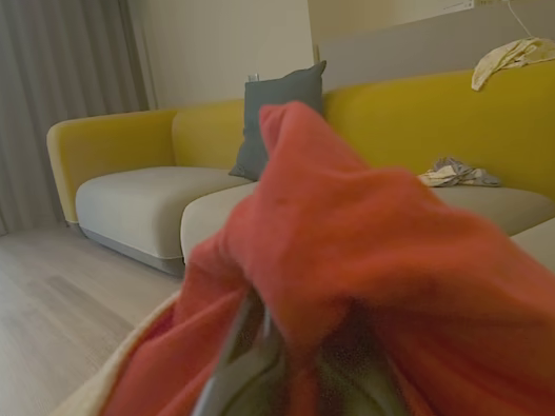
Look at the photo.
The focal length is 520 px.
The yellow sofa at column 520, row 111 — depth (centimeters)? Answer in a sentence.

In camera coordinates, the yellow sofa at column 520, row 111 has a depth of 128.2 cm.

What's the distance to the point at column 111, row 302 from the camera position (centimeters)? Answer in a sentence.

The point at column 111, row 302 is at a depth of 186.4 cm.

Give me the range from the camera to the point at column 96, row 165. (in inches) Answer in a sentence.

The range from the camera to the point at column 96, row 165 is 110.3 in.

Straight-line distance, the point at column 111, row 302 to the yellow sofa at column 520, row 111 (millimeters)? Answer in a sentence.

The distance of the point at column 111, row 302 from the yellow sofa at column 520, row 111 is about 1462 mm.

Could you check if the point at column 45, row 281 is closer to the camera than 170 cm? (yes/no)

no

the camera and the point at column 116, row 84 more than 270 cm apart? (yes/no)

yes

